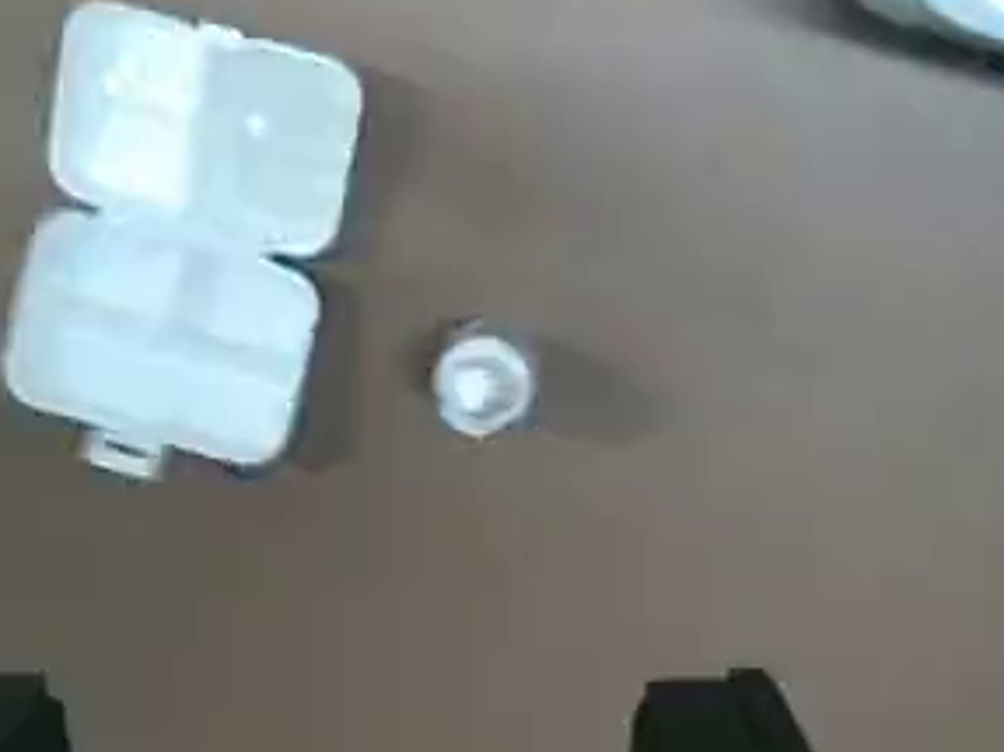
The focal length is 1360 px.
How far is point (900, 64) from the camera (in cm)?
47.6
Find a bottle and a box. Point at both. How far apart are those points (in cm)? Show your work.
Bottle: at (481, 376), depth ≈ 46.2 cm
Box: at (187, 243), depth ≈ 50.0 cm
Offset across the image ≈ 11.7 cm
Depth offset = 50.0 − 46.2 = 3.8 cm
Total distance = √(offset across the image² + depth offset²) = √(11.7² + 3.8²) = 12.3 cm
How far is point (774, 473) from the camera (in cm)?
50.8
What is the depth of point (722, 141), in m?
0.487
